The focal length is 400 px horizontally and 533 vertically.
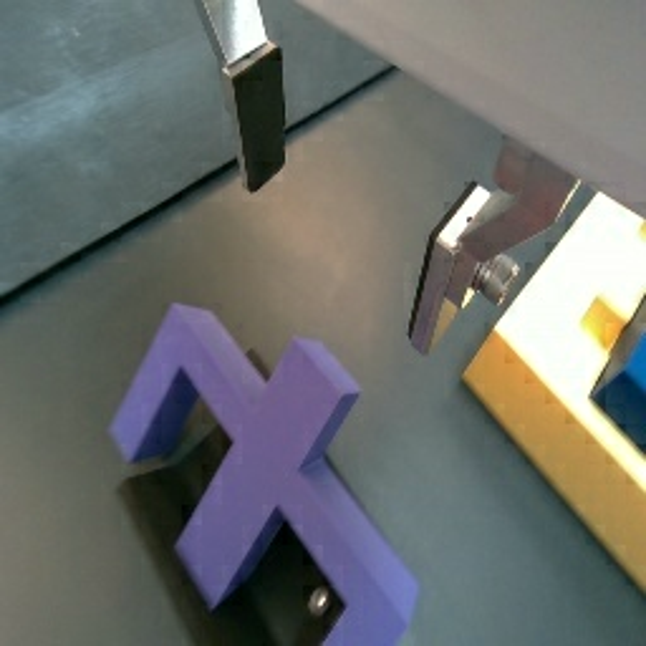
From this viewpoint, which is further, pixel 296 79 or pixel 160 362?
pixel 296 79

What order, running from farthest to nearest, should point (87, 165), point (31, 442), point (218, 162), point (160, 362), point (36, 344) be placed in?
point (218, 162) → point (87, 165) → point (36, 344) → point (31, 442) → point (160, 362)

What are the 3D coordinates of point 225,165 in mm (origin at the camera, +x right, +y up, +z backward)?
(-80, 104, -347)

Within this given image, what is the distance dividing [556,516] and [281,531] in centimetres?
17.9

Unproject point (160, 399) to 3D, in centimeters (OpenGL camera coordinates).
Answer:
(-8.1, -3.0, -20.4)

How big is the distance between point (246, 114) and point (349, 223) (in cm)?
20.6

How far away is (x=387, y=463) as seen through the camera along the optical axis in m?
0.256

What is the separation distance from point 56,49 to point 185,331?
20.0cm

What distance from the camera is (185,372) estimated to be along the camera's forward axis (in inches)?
8.10

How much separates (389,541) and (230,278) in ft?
0.584

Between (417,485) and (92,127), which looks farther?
(92,127)

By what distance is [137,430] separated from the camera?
0.682 feet

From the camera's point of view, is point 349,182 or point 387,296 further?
point 349,182

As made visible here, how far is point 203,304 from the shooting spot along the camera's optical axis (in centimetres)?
28.9

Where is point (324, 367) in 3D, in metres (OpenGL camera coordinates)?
(0.004, -0.015, -0.174)

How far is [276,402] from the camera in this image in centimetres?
17.8

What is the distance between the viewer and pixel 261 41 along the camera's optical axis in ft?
0.453

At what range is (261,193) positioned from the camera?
1.127 feet

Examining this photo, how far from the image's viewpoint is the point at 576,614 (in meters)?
0.231

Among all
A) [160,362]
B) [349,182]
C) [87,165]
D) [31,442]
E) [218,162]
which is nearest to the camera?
[160,362]

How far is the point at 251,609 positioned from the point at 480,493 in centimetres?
15.3

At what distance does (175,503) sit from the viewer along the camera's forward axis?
21.1 cm

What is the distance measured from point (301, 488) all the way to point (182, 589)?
0.068 m
